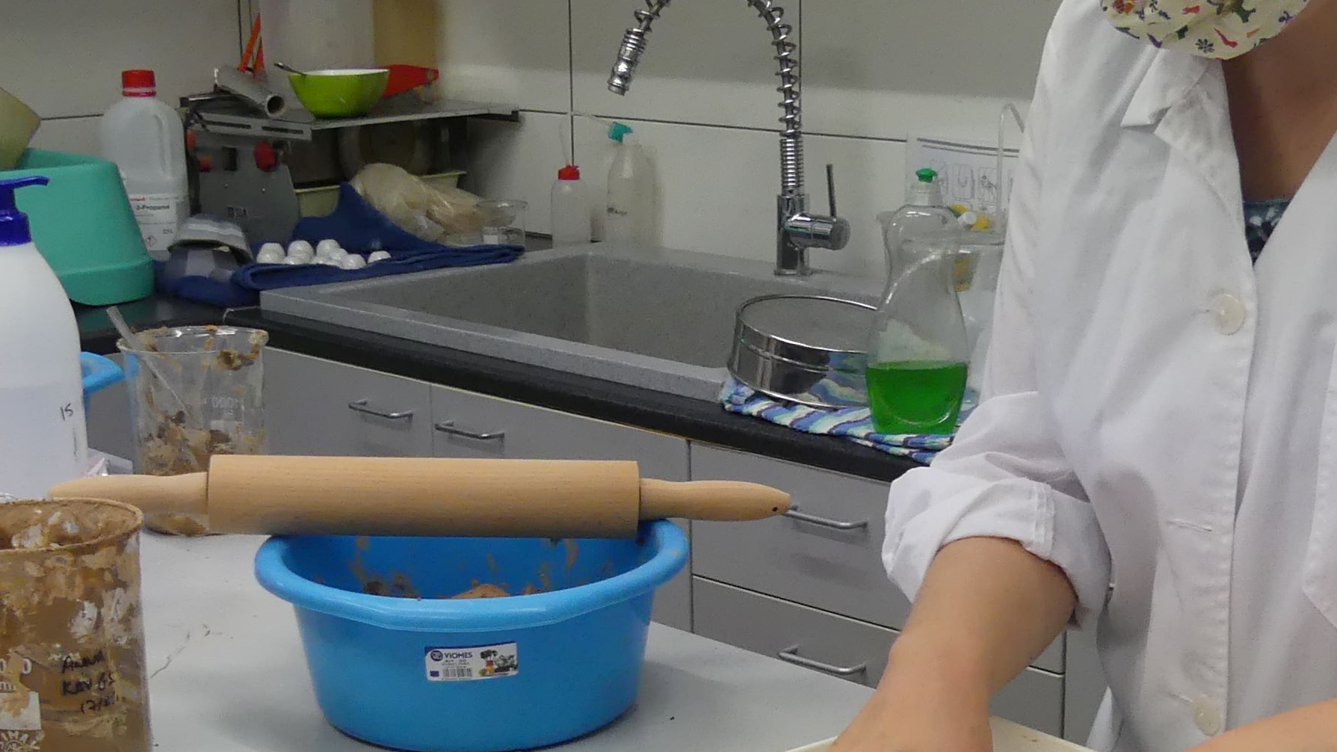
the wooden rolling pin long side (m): 0.39
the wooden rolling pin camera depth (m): 1.51
